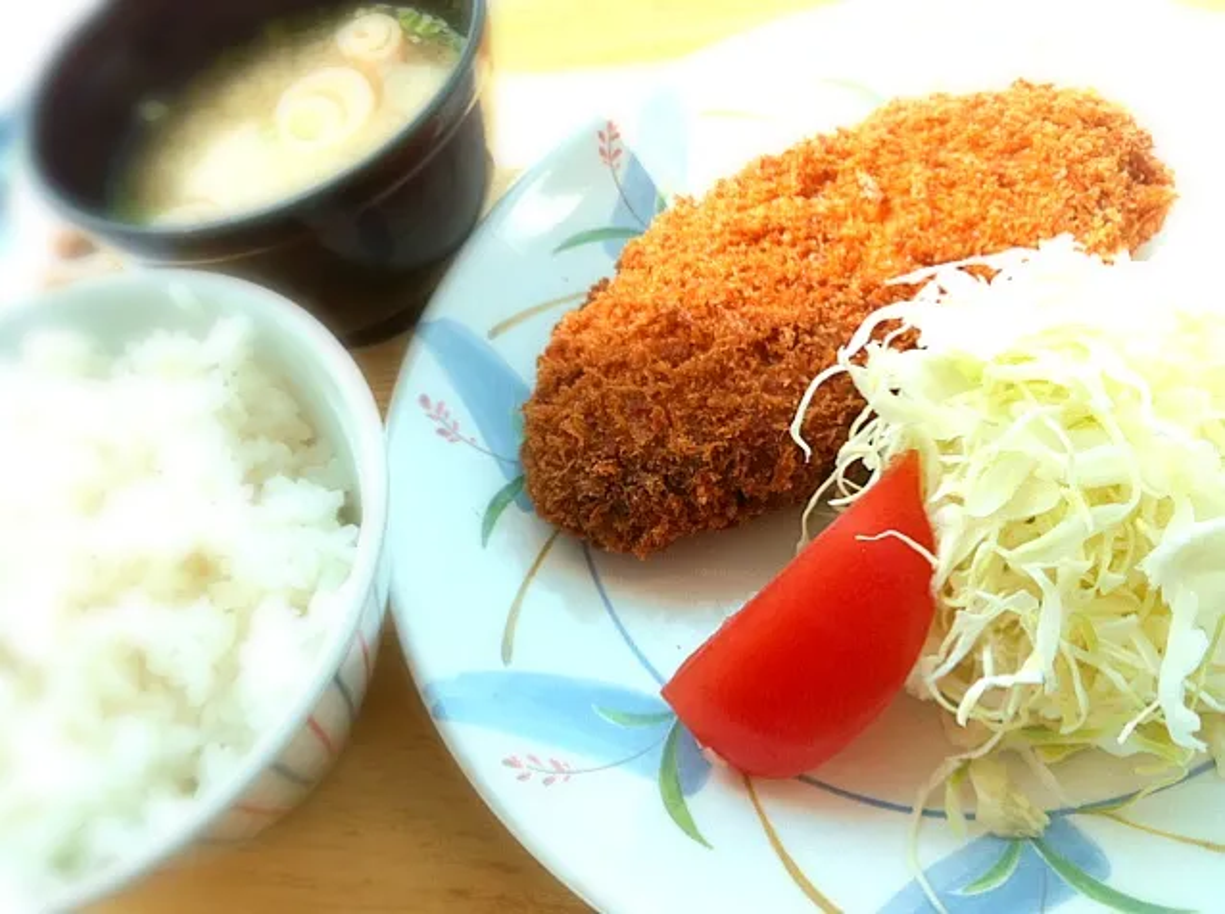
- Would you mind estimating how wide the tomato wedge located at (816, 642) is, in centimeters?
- 3.0 centimeters
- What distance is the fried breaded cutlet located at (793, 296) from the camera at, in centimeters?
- 34.4 centimeters
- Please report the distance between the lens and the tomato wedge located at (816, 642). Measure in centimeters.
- 30.7 centimeters
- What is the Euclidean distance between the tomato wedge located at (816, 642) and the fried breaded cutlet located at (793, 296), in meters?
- 0.076 meters
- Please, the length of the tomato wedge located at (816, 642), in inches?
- 2.5 inches
